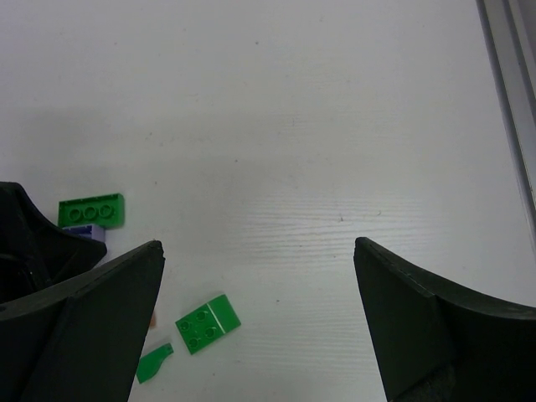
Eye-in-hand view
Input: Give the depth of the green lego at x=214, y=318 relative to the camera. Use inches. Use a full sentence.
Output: Seen from the camera, the green lego at x=214, y=318 lies at a depth of 11.3 inches.
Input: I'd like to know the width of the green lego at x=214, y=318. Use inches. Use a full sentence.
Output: The estimated width of the green lego at x=214, y=318 is 1.2 inches.
